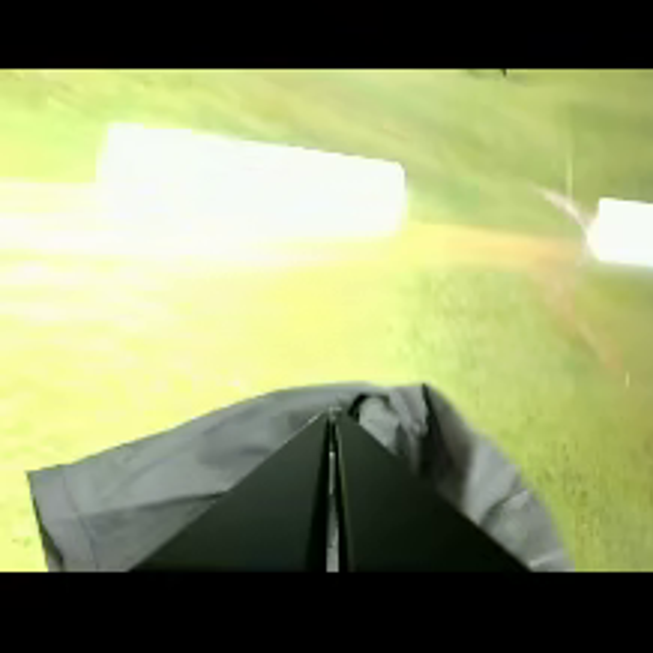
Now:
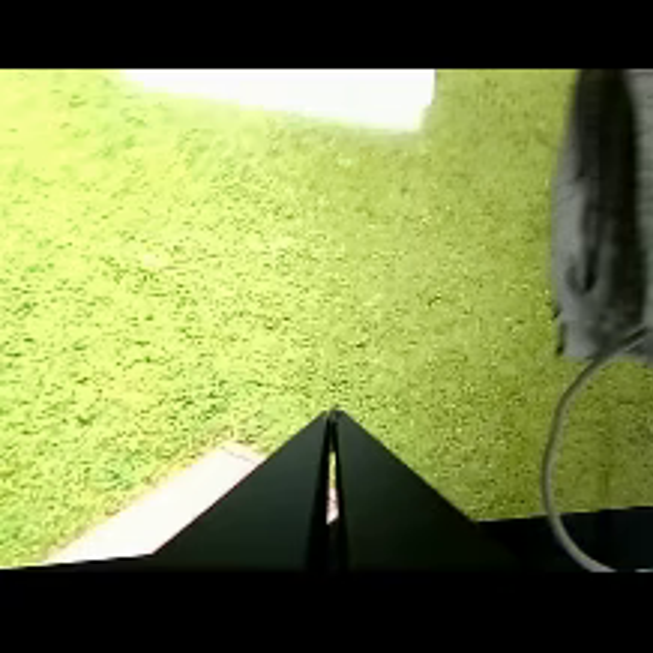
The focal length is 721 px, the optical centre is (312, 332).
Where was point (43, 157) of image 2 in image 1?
out of view
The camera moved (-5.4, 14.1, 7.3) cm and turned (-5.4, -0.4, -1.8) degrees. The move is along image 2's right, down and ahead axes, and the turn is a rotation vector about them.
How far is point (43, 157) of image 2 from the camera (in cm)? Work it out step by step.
Same point in image 1: out of view, so can't triangulate
Estimated depth ≈ 30.3 cm
